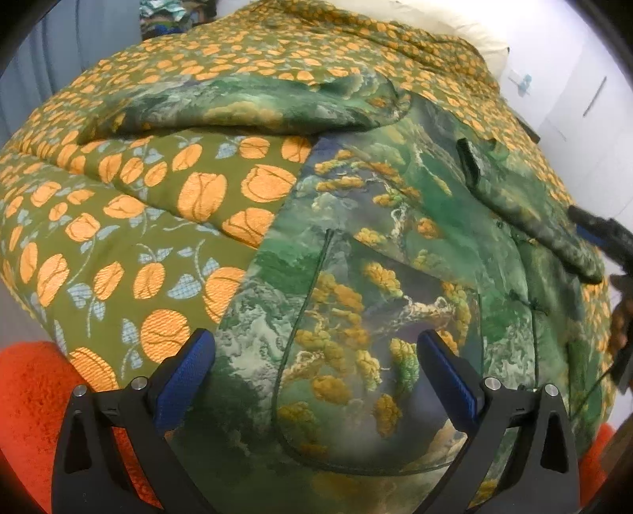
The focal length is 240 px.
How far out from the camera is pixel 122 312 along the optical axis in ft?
0.391

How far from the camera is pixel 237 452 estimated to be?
8.9cm

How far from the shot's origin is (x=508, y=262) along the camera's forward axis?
207mm

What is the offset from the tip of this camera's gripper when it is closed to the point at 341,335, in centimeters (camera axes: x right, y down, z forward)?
(1.5, 0.6, 0.1)

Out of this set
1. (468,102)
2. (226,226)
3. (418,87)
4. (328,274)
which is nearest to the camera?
(328,274)

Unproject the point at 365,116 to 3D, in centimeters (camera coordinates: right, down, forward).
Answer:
(5.6, -16.1, 23.0)

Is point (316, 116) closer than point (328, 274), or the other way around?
point (328, 274)

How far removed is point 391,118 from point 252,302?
267mm

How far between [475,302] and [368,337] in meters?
0.105

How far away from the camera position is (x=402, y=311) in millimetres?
147

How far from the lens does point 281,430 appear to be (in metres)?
0.100

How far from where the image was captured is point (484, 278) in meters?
0.186

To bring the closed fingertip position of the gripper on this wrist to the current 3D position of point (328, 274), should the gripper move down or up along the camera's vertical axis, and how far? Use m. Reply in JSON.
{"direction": "up", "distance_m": 0.027}

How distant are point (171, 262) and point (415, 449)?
0.198m

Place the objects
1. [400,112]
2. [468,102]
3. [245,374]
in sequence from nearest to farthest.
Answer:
1. [245,374]
2. [400,112]
3. [468,102]

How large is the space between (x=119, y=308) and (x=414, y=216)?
23.9 centimetres

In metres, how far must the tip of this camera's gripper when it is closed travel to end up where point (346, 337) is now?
0.020

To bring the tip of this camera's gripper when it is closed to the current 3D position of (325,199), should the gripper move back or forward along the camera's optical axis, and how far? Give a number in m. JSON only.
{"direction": "forward", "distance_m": 0.053}

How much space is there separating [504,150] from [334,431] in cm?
56.0

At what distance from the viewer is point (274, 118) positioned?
0.692 feet

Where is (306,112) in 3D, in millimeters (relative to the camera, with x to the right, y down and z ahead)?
(-8, -152, 214)

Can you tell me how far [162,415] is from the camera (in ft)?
0.181

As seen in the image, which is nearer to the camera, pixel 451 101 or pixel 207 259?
pixel 207 259

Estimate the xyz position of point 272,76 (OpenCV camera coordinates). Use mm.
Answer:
(-71, -318, 324)

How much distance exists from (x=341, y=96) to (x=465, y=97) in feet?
2.320

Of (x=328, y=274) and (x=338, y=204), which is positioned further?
(x=338, y=204)

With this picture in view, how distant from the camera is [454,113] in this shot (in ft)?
1.457
